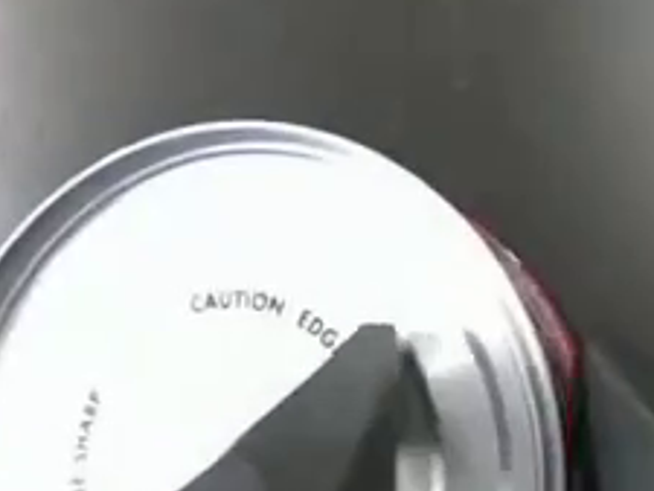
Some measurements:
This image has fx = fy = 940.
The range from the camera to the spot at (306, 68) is 5.7 inches.
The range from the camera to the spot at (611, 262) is 4.9 inches.
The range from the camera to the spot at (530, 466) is 4.0 inches.
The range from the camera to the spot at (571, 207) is 5.0 inches.
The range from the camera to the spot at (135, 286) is 5.1 inches.
